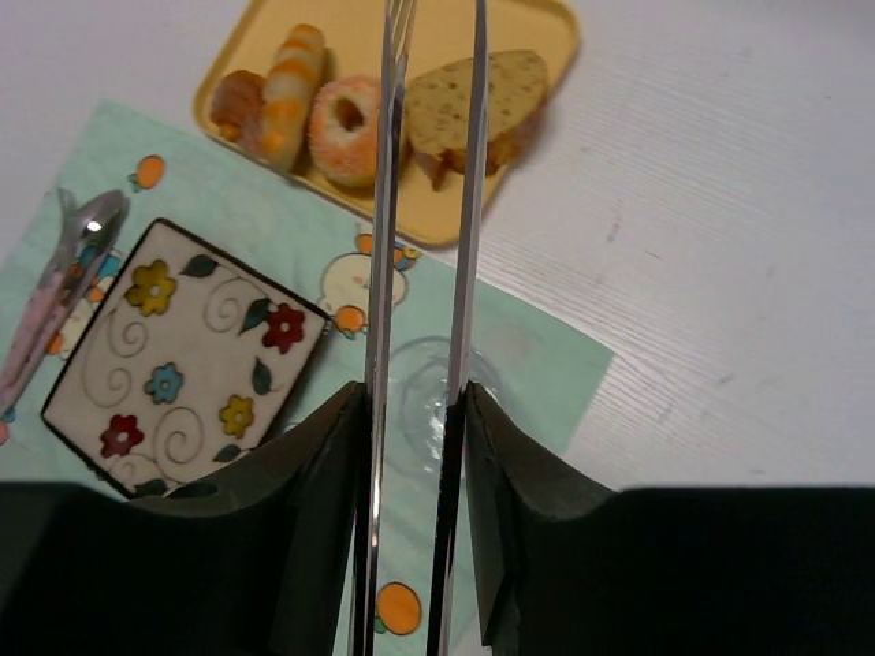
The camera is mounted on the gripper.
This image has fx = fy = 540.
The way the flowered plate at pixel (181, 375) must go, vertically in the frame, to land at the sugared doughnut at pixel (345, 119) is up.
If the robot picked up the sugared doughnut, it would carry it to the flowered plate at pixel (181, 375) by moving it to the left in the frame.
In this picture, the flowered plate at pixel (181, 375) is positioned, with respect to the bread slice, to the left.
